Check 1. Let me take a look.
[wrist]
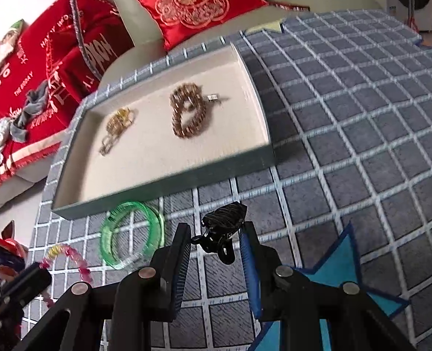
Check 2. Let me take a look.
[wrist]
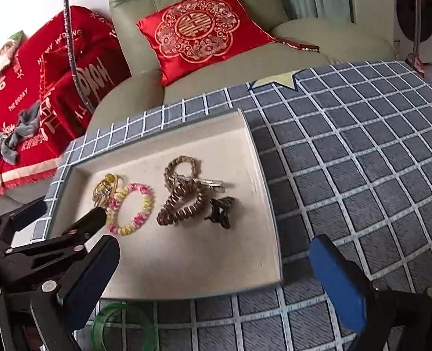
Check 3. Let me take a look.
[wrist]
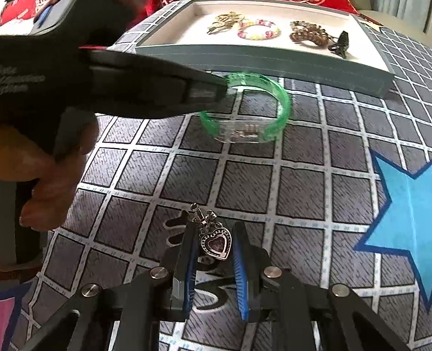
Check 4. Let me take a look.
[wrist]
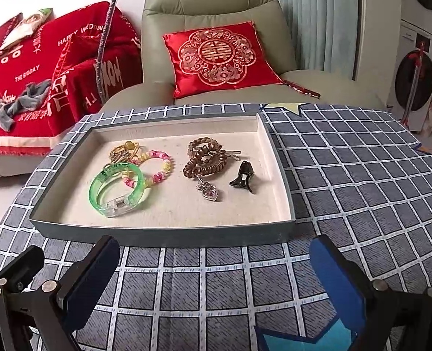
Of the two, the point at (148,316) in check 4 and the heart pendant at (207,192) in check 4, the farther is the heart pendant at (207,192) in check 4.
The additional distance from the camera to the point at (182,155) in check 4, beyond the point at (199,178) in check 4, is 1.9 inches.
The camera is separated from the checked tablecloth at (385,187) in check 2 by 7.3 inches.
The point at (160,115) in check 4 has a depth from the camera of 17.2 inches.
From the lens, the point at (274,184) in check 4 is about 10.2 inches away.
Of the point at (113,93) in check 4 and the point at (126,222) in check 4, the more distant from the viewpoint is the point at (113,93) in check 4.
